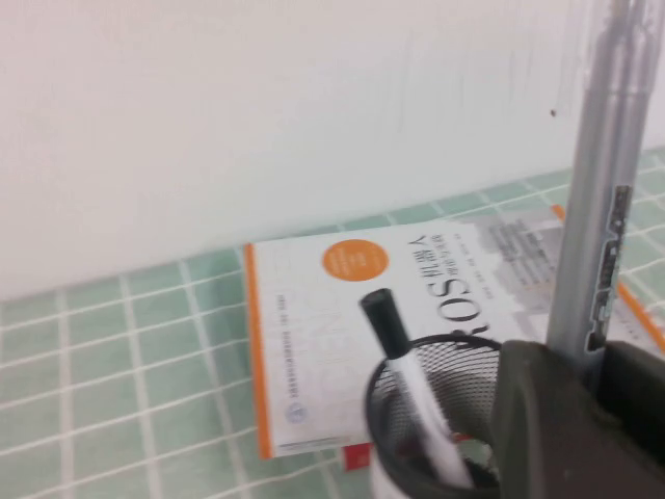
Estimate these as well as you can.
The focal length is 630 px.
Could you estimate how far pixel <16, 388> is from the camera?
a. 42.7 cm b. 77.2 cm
a. 42.7 cm
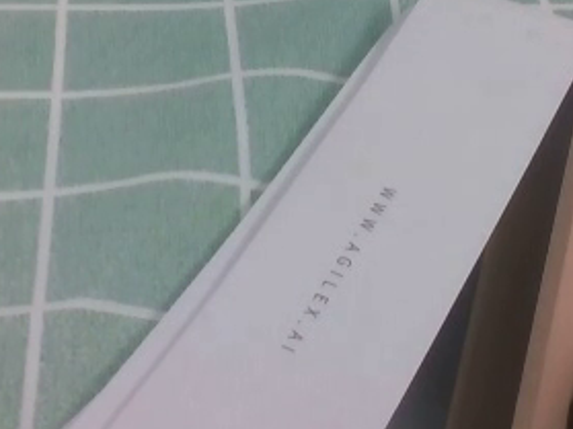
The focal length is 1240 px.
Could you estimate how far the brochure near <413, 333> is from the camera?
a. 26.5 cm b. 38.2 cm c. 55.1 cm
a. 26.5 cm
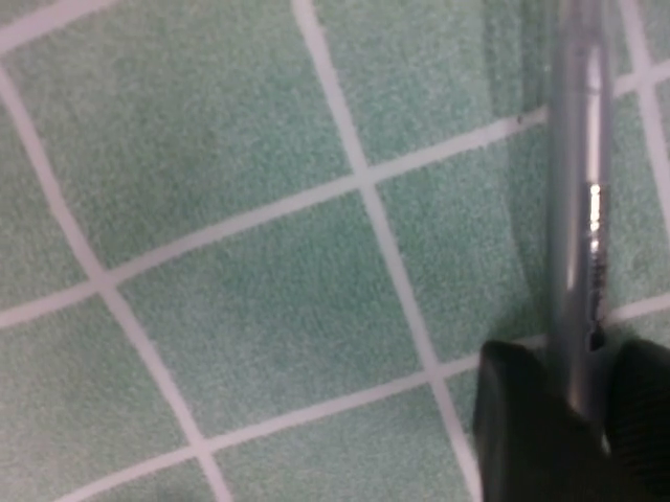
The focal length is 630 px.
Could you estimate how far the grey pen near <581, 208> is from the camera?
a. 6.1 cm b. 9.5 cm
b. 9.5 cm
